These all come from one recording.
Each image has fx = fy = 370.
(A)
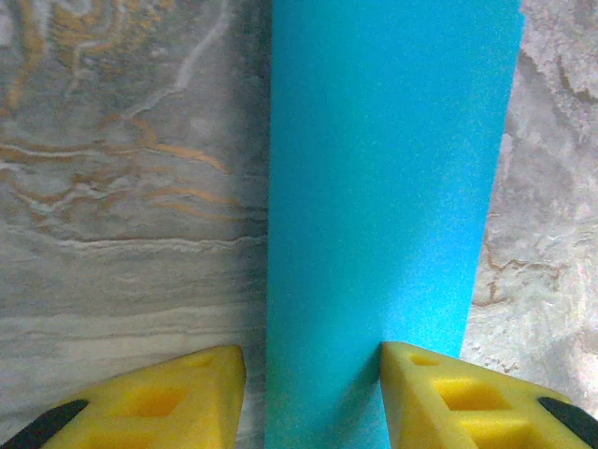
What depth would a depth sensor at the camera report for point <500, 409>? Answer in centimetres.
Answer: 6.3cm
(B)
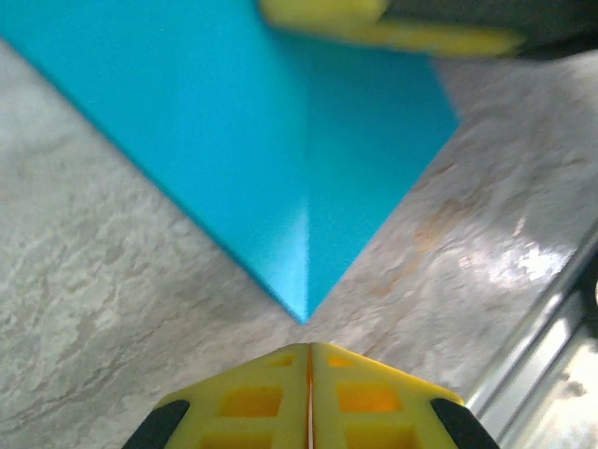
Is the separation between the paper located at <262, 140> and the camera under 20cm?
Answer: yes
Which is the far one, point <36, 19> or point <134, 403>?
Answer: point <134, 403>
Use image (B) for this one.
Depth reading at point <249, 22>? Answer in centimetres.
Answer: 9.7cm
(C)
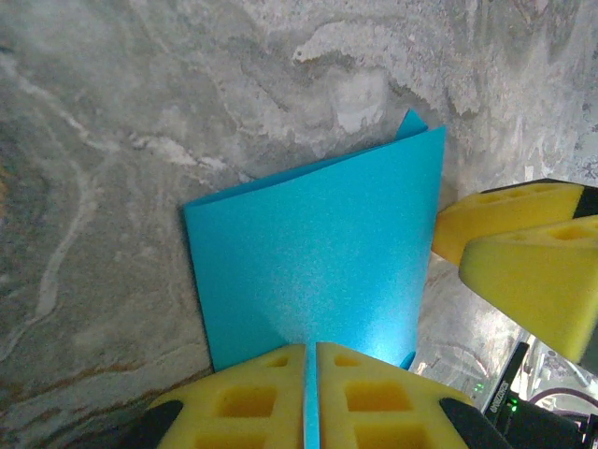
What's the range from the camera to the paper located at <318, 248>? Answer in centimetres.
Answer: 8.9cm
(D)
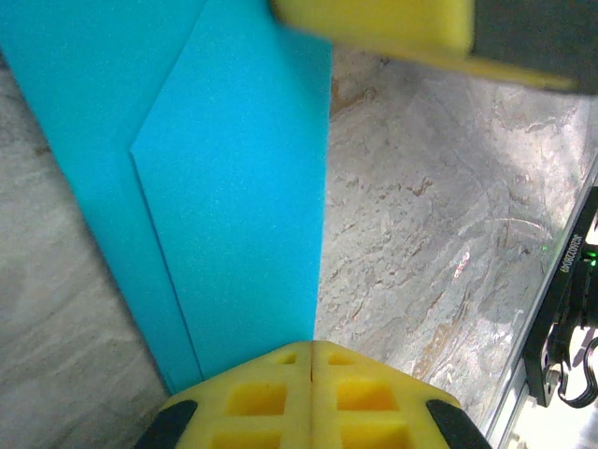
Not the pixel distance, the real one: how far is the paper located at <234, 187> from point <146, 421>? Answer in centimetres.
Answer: 4.8cm
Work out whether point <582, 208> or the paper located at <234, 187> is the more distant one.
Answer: point <582, 208>
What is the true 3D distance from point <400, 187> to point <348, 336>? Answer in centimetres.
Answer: 4.9cm
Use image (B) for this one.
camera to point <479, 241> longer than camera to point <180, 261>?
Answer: yes
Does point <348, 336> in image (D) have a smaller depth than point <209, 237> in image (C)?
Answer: no
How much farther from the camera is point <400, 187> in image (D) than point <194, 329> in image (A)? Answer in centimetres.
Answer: 3.3cm
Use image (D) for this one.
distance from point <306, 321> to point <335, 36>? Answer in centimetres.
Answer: 6.3cm
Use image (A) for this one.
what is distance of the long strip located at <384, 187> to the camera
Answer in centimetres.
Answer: 8.7cm
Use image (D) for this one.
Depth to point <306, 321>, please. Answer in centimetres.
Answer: 9.1cm
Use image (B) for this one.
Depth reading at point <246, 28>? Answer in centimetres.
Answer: 9.7cm
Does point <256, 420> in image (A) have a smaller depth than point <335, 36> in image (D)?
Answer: no
